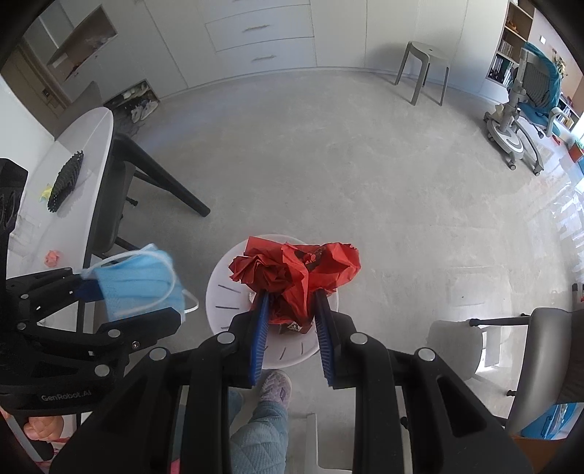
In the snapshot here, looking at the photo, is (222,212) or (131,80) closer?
(222,212)

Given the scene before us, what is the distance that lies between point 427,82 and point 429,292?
1.796 m

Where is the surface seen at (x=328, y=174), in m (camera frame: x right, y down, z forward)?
(0.188, -0.343, 1.115)

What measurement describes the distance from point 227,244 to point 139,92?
211.0 cm

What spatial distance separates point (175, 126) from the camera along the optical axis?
1497mm

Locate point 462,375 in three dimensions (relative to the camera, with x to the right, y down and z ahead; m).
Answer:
(0.811, 0.639, 0.696)

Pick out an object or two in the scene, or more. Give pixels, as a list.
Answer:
- pink scrap [52,258]
- white bench [95,143]

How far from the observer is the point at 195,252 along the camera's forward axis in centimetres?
105.8

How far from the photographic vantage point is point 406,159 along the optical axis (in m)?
1.095

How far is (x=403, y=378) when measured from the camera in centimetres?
6.1

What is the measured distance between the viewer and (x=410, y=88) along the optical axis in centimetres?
133.2

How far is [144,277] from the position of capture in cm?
15.5

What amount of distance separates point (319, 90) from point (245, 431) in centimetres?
189.0

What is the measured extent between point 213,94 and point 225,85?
0.154 metres

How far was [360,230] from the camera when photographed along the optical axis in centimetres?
98.5

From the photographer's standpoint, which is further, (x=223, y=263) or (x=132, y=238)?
(x=132, y=238)

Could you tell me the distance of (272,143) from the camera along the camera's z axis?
1244 mm

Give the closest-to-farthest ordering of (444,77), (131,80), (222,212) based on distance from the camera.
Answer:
1. (222,212)
2. (444,77)
3. (131,80)
